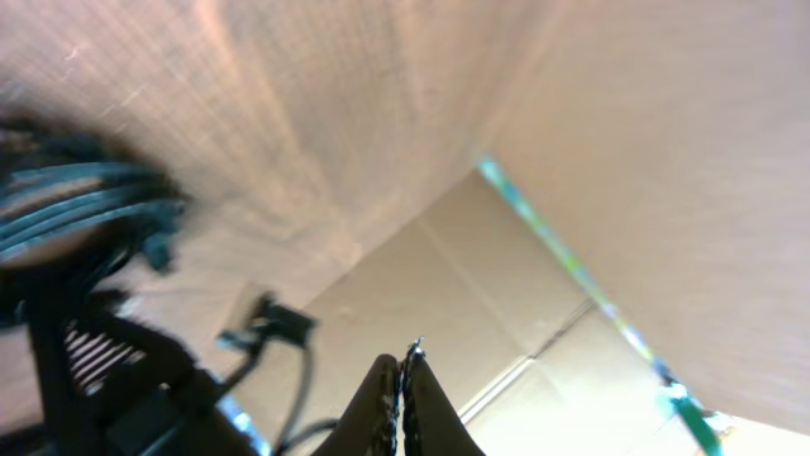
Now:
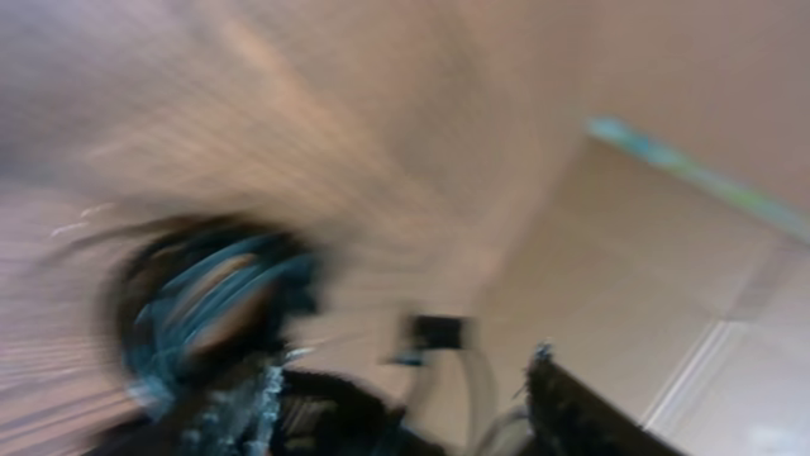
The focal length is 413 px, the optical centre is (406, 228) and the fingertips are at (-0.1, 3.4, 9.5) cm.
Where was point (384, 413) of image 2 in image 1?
[194, 381]
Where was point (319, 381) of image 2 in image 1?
[139, 331]
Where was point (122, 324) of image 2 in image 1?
out of view
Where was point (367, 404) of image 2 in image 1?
[180, 366]
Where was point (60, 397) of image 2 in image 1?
out of view
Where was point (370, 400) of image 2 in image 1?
[184, 362]
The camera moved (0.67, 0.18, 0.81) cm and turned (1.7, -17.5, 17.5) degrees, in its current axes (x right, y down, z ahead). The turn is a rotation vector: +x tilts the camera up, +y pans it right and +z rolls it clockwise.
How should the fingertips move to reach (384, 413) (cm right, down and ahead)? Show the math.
Same point in image 1: (194, 381)
Lens distortion: too large to triangulate
Depth by eye ≈ 22.2 cm
Right of the camera = (x - centre x) * depth / focal length = (384 - 406) * 22.2 / 413 = -1.2 cm
Down from the camera = (y - centre y) * depth / focal length = (413 - 228) * 22.2 / 413 = 9.9 cm
From the fingertips = (right, down, depth) - fingertips = (-1.2, 9.9, 22.2) - (-0.1, 3.4, 9.5) = (-1.1, 6.5, 12.7) cm
Between the fingers? no
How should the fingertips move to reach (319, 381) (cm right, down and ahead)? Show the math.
Same point in image 1: (139, 331)
Lens distortion: small, but there's too little parallax to triangulate reliably
Depth by eye ≈ 23.0 cm
Right of the camera = (x - centre x) * depth / focal length = (319 - 406) * 23.0 / 413 = -4.8 cm
Down from the camera = (y - centre y) * depth / focal length = (381 - 228) * 23.0 / 413 = 8.5 cm
From the fingertips = (right, down, depth) - fingertips = (-4.8, 8.5, 23.0) - (-0.1, 3.4, 9.5) = (-4.7, 5.1, 13.5) cm
Between the fingers? no
